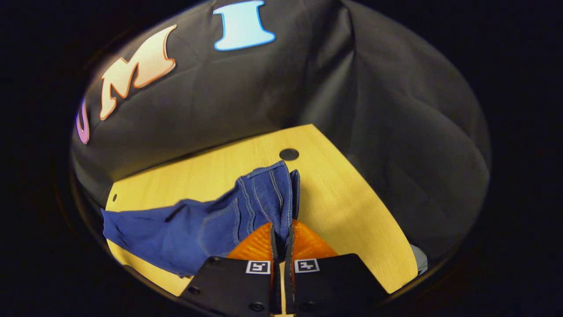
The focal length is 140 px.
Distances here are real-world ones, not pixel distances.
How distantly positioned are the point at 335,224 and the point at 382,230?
0.095m

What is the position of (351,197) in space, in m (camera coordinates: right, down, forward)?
(0.132, 0.078, 0.239)

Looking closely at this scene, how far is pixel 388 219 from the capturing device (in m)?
0.188

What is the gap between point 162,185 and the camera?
11.61 inches

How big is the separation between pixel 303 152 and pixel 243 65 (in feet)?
0.919

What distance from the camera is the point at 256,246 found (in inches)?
3.30

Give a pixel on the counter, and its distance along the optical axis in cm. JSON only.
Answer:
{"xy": [352, 207], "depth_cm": 22.4}

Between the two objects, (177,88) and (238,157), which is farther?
(238,157)

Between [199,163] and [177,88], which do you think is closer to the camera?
[177,88]

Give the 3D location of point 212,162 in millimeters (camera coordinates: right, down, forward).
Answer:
(-188, 1, 350)

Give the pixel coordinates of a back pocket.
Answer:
(217,222)

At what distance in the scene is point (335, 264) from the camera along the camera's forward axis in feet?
0.175

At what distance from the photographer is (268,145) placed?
1.247 feet

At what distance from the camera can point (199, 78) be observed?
0.220m

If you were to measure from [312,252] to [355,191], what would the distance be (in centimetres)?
21.5

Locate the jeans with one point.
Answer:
(246, 207)

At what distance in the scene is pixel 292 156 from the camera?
337mm

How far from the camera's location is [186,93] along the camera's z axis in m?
0.232

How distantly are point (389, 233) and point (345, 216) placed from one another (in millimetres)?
102

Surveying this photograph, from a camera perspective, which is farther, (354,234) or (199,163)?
(199,163)
